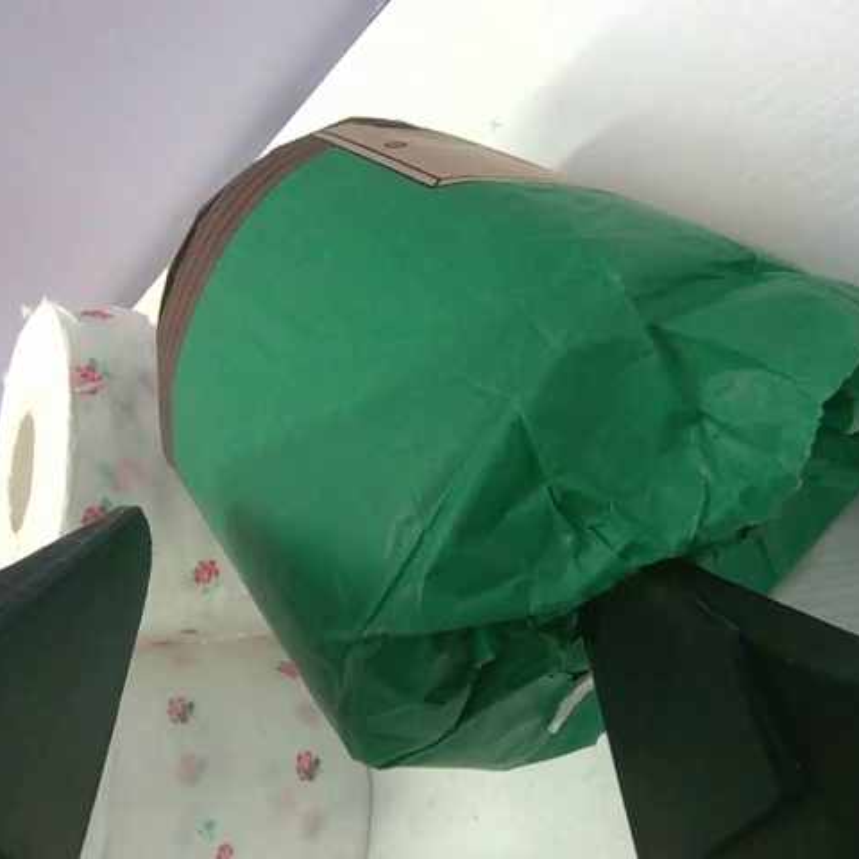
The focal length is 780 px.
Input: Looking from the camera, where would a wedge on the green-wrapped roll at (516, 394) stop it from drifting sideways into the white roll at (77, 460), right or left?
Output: left
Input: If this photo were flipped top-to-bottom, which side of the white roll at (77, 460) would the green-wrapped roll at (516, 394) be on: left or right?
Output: right
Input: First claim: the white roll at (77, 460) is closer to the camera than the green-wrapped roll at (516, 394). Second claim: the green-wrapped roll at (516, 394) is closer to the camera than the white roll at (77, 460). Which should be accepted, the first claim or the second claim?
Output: the second claim
